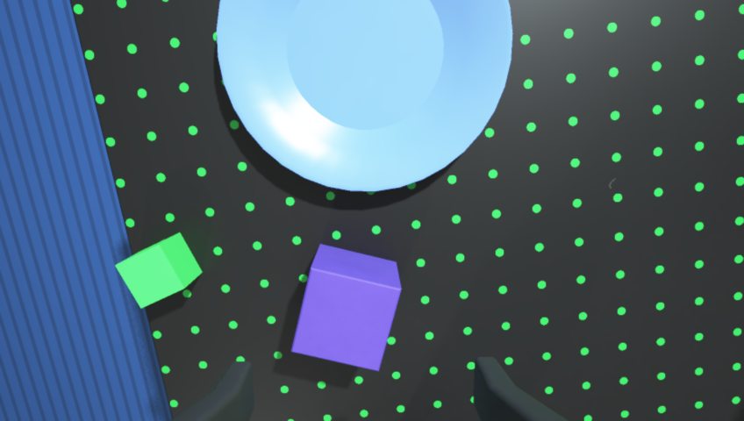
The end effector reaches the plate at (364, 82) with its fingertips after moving 0.1 inches right, 4.9 inches up and 6.2 inches forward.
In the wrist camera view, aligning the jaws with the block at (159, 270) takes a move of 5.3 inches left and 0.1 inches up.
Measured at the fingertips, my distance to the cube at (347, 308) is 4.2 inches.
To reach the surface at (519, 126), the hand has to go right.
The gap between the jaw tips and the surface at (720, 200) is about 12.0 inches.
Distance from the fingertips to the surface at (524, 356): 8.5 inches.
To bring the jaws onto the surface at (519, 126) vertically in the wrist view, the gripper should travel 3.7 inches up.
